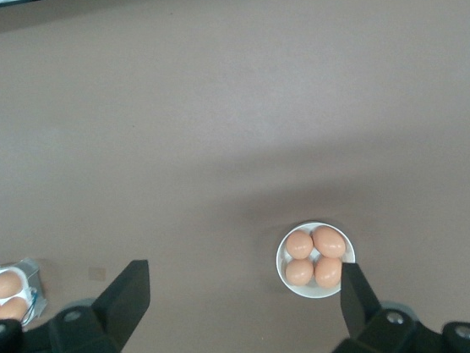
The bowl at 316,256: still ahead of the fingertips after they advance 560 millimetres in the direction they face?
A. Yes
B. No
B

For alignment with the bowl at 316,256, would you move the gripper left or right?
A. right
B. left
A

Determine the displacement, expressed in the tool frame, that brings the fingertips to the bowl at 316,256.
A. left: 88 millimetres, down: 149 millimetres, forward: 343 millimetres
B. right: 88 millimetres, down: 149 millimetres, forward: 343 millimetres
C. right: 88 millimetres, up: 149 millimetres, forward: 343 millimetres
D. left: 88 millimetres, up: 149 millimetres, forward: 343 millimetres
B

